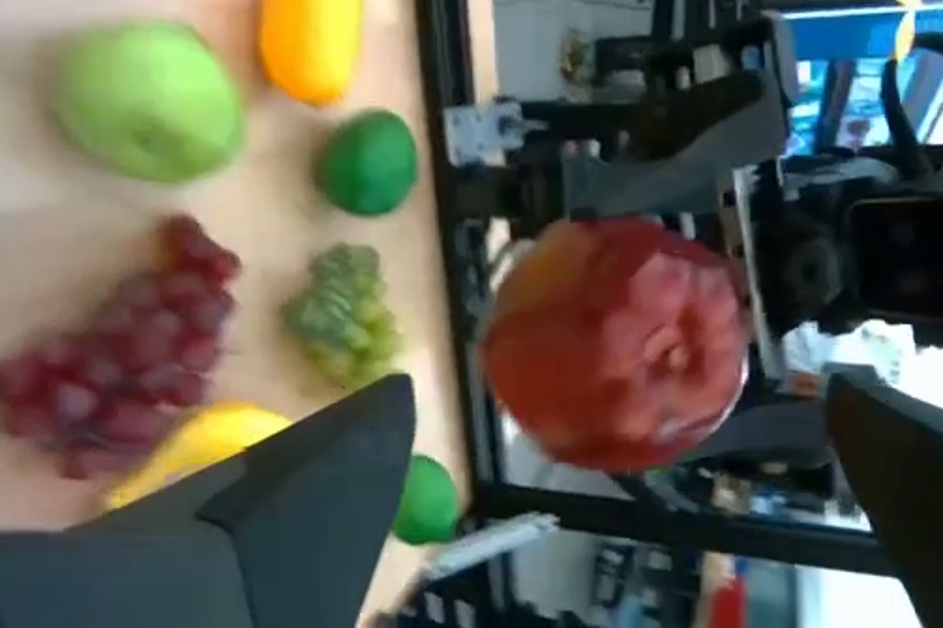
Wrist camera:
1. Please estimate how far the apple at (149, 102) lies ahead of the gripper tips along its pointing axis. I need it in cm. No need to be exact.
The apple at (149, 102): 17 cm.
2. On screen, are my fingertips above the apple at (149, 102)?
No.
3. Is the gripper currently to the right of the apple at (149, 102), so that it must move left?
Yes
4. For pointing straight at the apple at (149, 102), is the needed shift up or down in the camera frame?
Should be up.
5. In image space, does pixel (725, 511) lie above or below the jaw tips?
In the picture, pixel (725, 511) is below the jaw tips.
